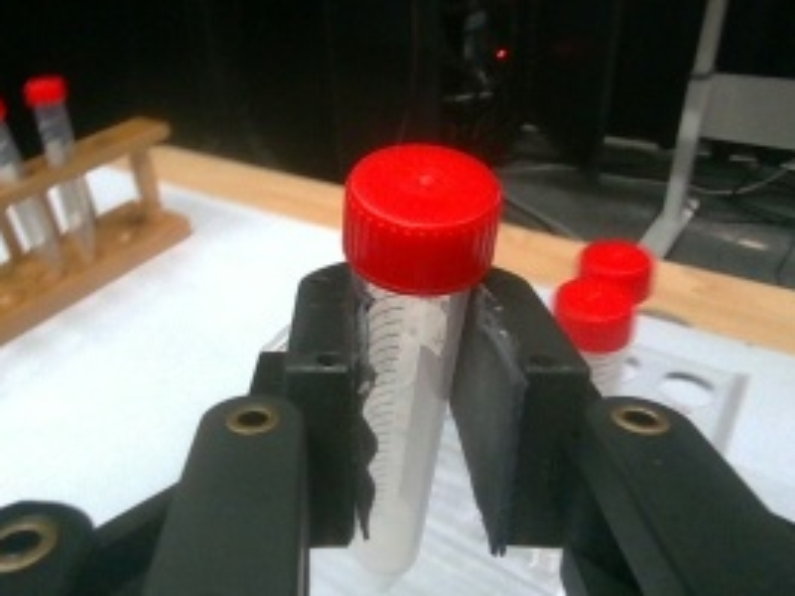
Compute the depth of the red cap at (421,189) in camera coordinates. Reply in plain English.

Roughly 74 mm.

40 mm wide hole, the red cap at (421,189) pass or not

yes

